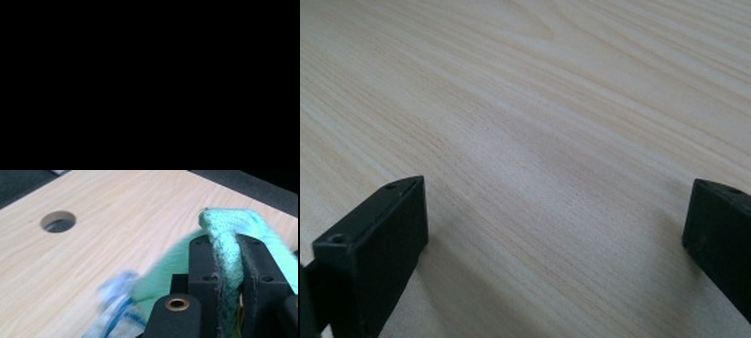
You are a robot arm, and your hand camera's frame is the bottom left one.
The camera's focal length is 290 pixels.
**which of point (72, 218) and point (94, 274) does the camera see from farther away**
Point (72, 218)

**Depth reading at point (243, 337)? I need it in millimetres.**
86 millimetres

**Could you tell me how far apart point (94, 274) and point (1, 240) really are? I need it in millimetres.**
142 millimetres

